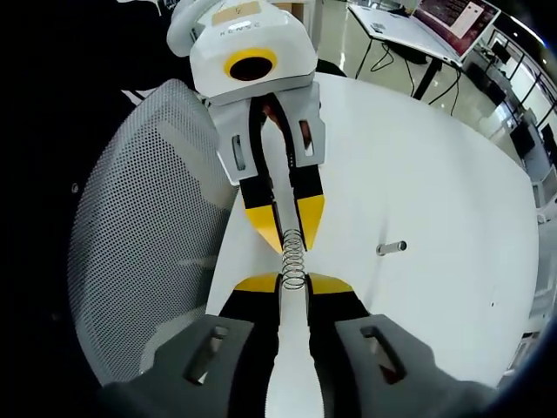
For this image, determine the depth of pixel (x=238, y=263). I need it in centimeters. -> 22.8 centimeters
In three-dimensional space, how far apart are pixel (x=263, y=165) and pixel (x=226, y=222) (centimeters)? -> 17.2 centimeters
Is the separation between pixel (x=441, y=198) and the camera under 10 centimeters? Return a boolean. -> false
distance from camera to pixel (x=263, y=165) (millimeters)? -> 139 millimeters
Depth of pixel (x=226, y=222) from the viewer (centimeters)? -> 28.0 centimeters
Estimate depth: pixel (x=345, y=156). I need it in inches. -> 11.2 inches
